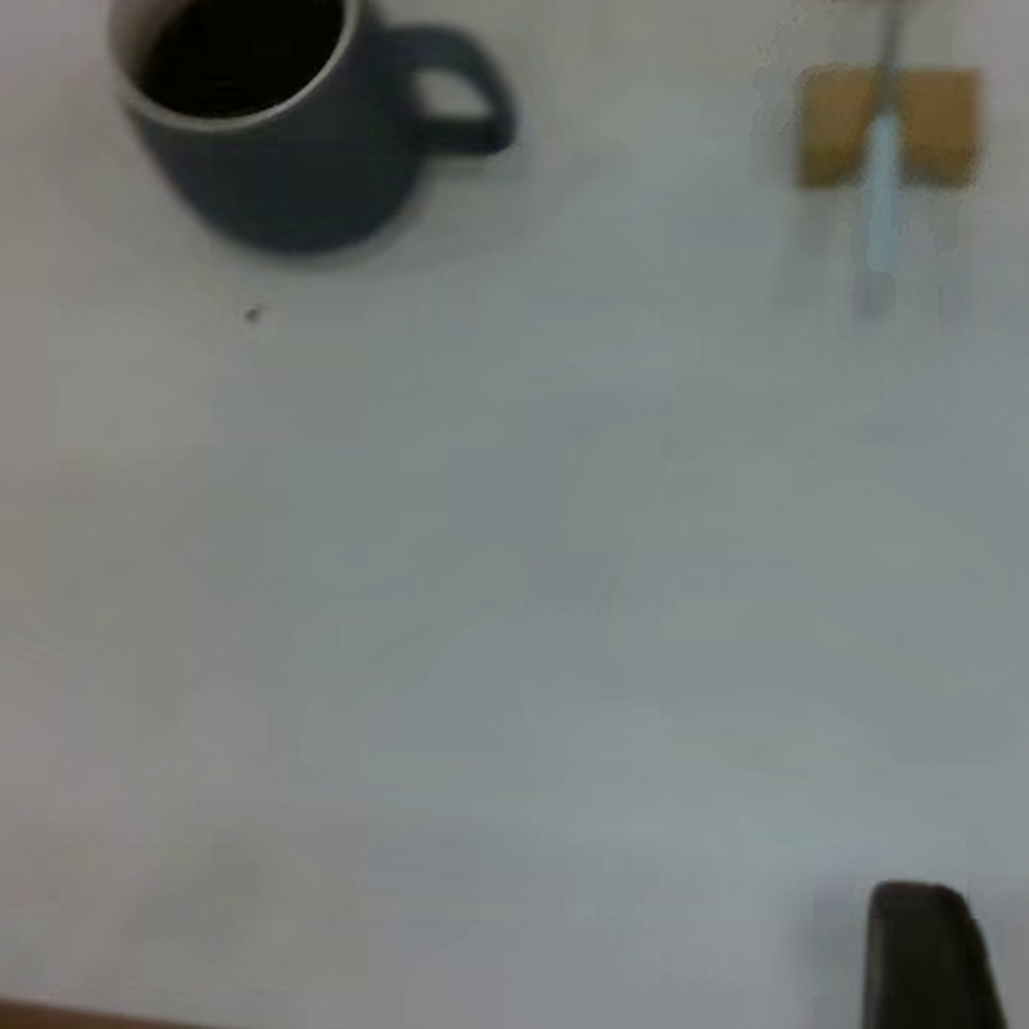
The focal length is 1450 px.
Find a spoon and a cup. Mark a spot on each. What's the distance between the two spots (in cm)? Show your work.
Spoon: at (879, 204), depth ~ 47.8 cm
Cup: at (290, 120), depth ~ 44.9 cm
Offset in the image plane ~ 18.6 cm
Depth offset = 47.8 - 44.9 = 2.9 cm
Straight-line distance = sqrt(offset in the image plane**2 + depth offset**2) = sqrt(18.6**2 + 2.9**2) = 18.8 cm
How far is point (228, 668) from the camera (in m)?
0.49
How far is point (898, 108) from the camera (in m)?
0.50
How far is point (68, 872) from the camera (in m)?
0.48
